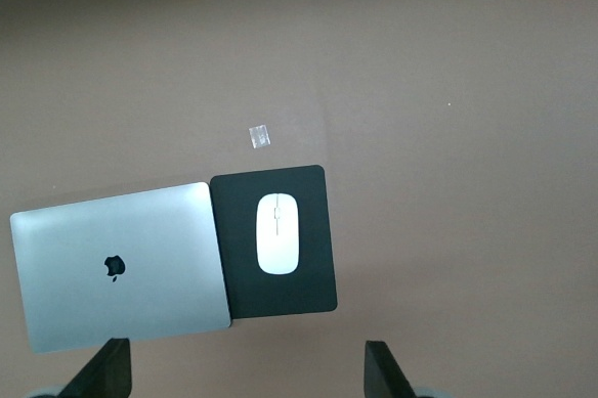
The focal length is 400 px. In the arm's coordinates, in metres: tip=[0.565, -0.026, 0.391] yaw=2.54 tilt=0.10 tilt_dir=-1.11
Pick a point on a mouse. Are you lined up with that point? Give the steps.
Mouse: at (278, 233)
Where the gripper would land: (290, 232)
Error right in the image ≈ -0.018 m
Error up in the image ≈ -0.002 m
Image right, in the arm's axes = (cos(yaw), sin(yaw)) = (cos(2.54), sin(2.54)) = (-0.824, 0.566)
Image up, in the arm's axes = (-sin(yaw), cos(yaw)) = (-0.566, -0.824)
Move = error right × image right + error up × image up = -0.018 × (-0.824, 0.566) + (-0.002) × (-0.566, -0.824) = (0.016, -0.009) m
Target = tip + move = (0.565, -0.026) + (0.016, -0.009) = (0.581, -0.035) m
Distance to move = √(0.016² + (-0.009)²) = 0.018 m
Lined up (within 0.02 m)? 0.018 < 0.02, so yes
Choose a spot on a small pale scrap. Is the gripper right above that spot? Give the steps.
Small pale scrap: at (260, 136)
Where the gripper would land: (290, 232)
Error right in the image ≈ -0.040 m
Error up in the image ≈ 0.135 m
Image right, in the arm's axes = (cos(yaw), sin(yaw)) = (cos(2.54), sin(2.54)) = (-0.824, 0.566)
Image up, in the arm's axes = (-sin(yaw), cos(yaw)) = (-0.566, -0.824)
Move = error right × image right + error up × image up = -0.040 × (-0.824, 0.566) + 0.135 × (-0.566, -0.824) = (-0.043, -0.134) m
Target = tip + move = (0.565, -0.026) + (-0.043, -0.134) = (0.522, -0.160) m
Distance to move = √((-0.043)² + (-0.134)²) = 0.141 m
Lined up (within 0.02 m)? 0.141 ≥ 0.02, so no
